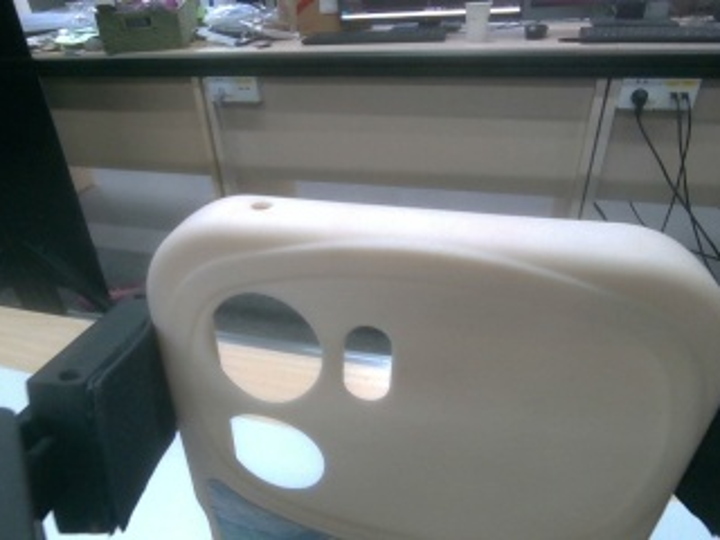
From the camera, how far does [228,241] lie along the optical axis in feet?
0.23

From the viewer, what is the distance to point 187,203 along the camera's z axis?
232.8 centimetres

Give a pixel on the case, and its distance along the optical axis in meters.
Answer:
(455, 383), 0.072 meters

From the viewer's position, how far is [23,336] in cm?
49.4

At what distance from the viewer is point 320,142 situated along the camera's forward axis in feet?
5.21

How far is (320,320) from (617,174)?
1.51 metres

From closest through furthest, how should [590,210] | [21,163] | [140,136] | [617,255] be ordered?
1. [617,255]
2. [21,163]
3. [590,210]
4. [140,136]

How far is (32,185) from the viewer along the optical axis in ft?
4.18

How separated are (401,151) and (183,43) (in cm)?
78.3

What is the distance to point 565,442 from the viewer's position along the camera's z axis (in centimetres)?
7.3

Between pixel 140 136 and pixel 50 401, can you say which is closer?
pixel 50 401

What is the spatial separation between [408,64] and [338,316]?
3.495ft

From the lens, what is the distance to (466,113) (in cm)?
143.3

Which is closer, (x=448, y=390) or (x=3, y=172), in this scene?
(x=448, y=390)

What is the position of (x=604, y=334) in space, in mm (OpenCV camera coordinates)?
(32, 8, 65)

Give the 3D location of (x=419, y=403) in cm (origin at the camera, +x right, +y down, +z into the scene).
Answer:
(0.9, 2.0, 7.5)

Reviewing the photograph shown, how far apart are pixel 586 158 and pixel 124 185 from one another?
2226 millimetres

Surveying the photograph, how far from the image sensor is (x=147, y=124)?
5.541 feet
